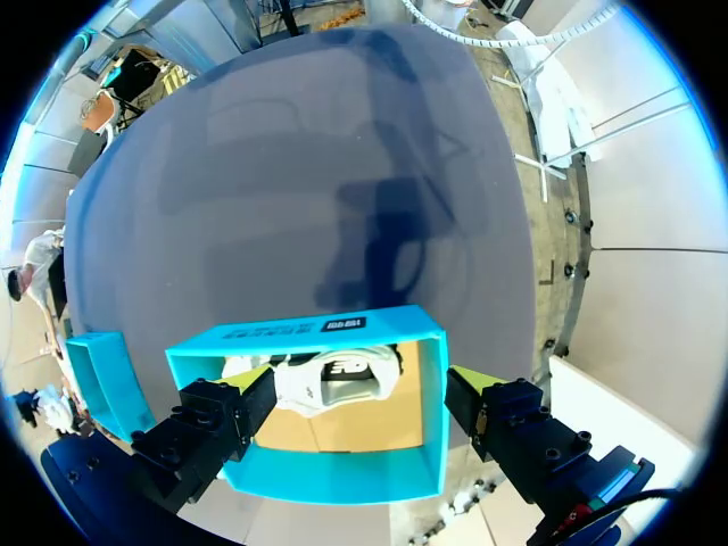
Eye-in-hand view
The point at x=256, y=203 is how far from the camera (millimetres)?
About 369mm

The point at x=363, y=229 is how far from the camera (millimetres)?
About 366mm

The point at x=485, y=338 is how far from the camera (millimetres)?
About 373mm

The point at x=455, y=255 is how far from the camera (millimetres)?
About 364mm

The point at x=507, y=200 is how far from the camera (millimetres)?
About 354mm

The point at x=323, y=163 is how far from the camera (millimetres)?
About 360mm

